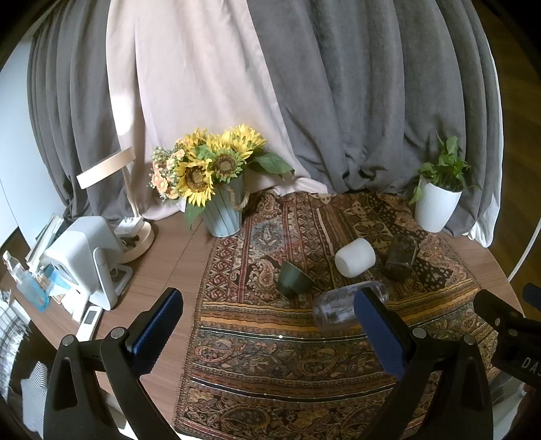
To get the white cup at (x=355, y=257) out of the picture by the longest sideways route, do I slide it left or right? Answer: left
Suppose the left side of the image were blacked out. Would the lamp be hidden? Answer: yes
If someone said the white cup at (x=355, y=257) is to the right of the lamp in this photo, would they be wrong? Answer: no
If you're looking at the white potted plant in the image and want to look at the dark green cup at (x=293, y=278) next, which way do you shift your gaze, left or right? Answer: left
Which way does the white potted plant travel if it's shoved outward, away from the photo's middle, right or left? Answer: right
